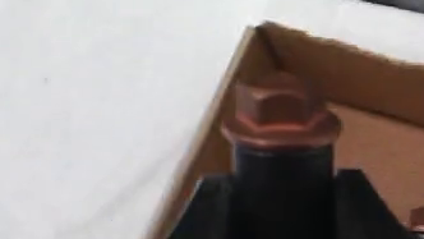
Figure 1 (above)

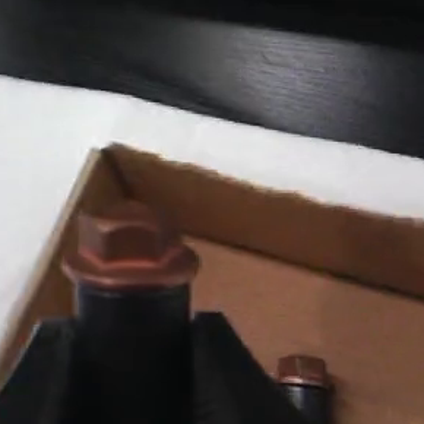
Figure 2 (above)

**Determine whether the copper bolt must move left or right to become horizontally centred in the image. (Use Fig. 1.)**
left

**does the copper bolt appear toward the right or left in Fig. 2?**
left

